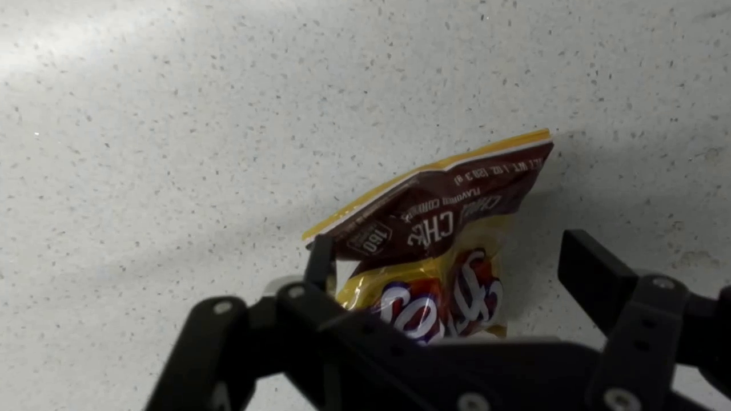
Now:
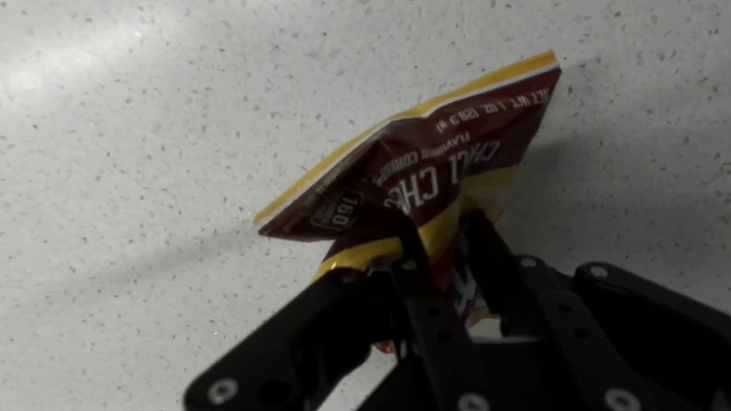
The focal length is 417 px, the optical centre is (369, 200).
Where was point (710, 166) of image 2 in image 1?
[665, 223]
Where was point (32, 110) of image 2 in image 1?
[106, 131]
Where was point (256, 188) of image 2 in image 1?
[293, 212]
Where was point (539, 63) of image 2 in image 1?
[537, 137]
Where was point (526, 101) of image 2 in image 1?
[525, 167]
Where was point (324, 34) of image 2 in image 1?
[365, 92]
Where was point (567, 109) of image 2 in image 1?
[556, 169]
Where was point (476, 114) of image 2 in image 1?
[486, 173]
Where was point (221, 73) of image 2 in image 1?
[275, 115]
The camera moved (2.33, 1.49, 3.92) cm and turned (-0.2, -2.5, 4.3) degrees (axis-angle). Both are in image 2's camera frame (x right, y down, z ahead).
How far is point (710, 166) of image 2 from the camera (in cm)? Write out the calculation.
Match in image 1: (665, 223)
Lens distortion: small
Without the rotation = (665, 223) rotated by (0.2, 2.5, -4.3) degrees = (694, 199)
Disparity in y = 199 − 166 = 33 px
Pixels from centre = 199 − 200 = -1 px
Depth = (focal length × move down − pixels from centre × move ahead) / disparity = (417 × 1.49 − (-1) × 3.92) / 33 = (621.33 − (-3.92)) / 33 = 625.25 / 33 = 18.9 cm
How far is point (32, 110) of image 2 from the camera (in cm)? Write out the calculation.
Match in image 1: (106, 131)
Lens distortion: small
Without the rotation = (106, 131) rotated by (0.2, 2.5, -4.3) degrees = (126, 150)
Disparity in x = 126 − 32 = 94 px
Pixels from centre = 126 − 369 = -243 px
Depth = (focal length × move right − pixels from centre × move ahead) / disparity = (417 × 2.33 − (-243) × 3.92) / 94 = (971.61 − (-952.56)) / 94 = 1924.17 / 94 = 20.5 cm
